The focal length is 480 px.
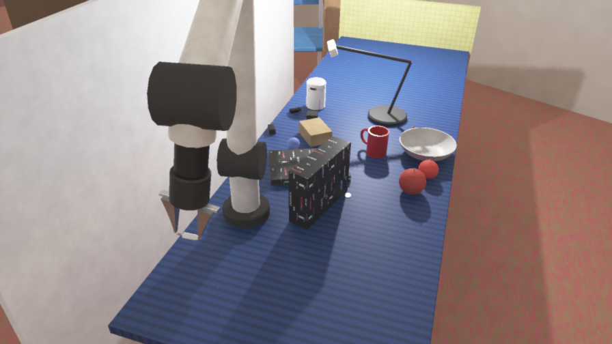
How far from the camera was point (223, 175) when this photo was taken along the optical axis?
4.067 feet

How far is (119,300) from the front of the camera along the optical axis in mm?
1560

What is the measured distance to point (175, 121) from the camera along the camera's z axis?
28.55 inches

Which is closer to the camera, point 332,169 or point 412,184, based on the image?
point 332,169

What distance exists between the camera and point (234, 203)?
4.266 ft

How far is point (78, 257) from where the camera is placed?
133.1 cm

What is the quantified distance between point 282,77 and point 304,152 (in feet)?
3.85

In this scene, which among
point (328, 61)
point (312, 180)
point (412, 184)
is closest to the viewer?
point (312, 180)

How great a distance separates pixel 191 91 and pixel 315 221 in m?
0.71

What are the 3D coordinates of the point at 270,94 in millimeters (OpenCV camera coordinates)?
(-185, -409, 2537)

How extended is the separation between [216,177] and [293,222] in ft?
2.78

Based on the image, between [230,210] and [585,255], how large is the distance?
1.79m

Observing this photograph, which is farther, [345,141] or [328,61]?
[328,61]

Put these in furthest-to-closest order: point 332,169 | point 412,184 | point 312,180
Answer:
point 412,184, point 332,169, point 312,180

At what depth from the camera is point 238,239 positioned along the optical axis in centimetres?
127.1

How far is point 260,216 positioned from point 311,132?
0.45 metres

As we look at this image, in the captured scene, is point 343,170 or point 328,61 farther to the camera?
point 328,61

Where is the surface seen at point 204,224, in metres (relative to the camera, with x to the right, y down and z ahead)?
(-0.180, 0.093, 0.853)

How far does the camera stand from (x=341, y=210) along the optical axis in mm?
1375

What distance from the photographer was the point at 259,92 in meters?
2.38

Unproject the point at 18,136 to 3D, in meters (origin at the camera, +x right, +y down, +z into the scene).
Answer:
(-0.636, -0.079, 1.063)

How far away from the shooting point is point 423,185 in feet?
4.61

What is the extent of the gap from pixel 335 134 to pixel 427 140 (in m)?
0.33
